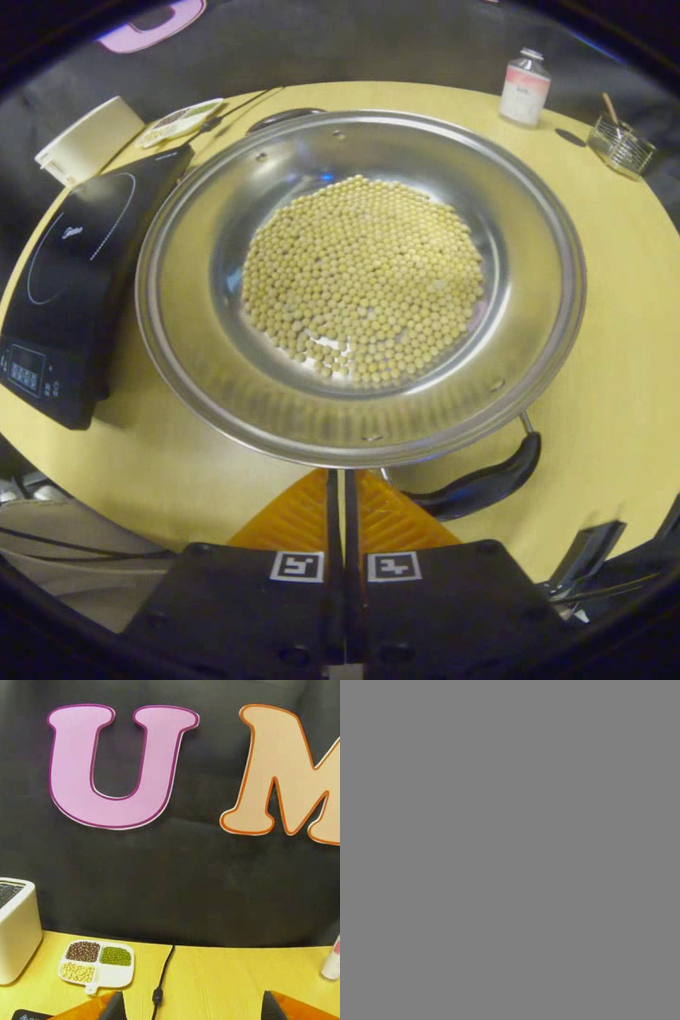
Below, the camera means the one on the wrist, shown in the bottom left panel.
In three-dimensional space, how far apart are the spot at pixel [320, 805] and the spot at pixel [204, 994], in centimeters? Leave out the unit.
51.0
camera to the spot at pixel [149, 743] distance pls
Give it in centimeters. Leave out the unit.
48.8
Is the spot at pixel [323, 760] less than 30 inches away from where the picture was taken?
yep
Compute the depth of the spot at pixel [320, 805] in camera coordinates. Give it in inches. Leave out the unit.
20.4
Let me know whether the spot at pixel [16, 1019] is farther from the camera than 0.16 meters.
yep
